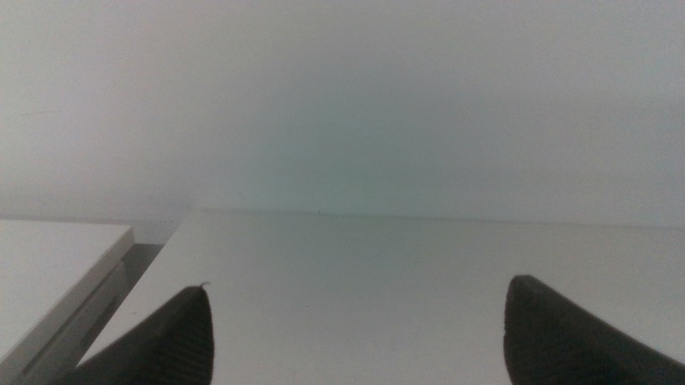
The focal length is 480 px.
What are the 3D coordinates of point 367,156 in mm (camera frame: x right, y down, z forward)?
(25, -50, 621)

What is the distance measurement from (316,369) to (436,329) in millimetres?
118

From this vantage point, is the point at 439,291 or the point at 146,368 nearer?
the point at 146,368

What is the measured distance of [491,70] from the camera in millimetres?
573

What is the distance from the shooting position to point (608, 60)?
56.4 cm

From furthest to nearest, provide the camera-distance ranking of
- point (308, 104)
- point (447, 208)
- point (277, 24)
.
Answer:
point (447, 208), point (308, 104), point (277, 24)

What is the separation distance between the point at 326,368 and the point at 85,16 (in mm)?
482

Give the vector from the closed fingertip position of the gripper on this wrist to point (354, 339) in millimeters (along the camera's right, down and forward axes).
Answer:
(2, 98, 304)

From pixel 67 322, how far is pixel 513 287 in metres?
0.502

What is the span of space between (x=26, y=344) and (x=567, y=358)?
18.30 inches

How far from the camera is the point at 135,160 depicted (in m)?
0.634

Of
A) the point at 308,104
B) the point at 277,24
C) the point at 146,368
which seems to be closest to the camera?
the point at 146,368

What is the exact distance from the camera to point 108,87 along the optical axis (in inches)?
23.45

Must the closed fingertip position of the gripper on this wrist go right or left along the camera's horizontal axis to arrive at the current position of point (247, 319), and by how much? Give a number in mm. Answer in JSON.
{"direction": "left", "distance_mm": 95}

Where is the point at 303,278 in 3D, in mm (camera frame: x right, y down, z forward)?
(-47, 88, 510)

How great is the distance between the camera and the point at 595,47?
559 millimetres

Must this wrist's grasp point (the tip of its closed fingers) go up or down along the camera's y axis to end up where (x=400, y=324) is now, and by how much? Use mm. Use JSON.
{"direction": "down", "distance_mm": 90}

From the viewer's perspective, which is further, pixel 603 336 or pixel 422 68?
pixel 422 68

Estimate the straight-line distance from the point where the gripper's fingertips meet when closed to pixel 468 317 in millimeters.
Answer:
366

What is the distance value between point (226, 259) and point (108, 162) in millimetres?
230

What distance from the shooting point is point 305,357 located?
400 mm

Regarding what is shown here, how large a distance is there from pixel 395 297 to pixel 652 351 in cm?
40.8

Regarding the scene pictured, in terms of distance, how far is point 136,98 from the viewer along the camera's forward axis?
1.970ft

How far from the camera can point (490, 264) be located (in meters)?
0.548

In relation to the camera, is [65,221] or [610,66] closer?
[610,66]

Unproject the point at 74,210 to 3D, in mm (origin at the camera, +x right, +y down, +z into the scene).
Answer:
(-374, 20, 666)

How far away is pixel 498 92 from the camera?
0.584 meters
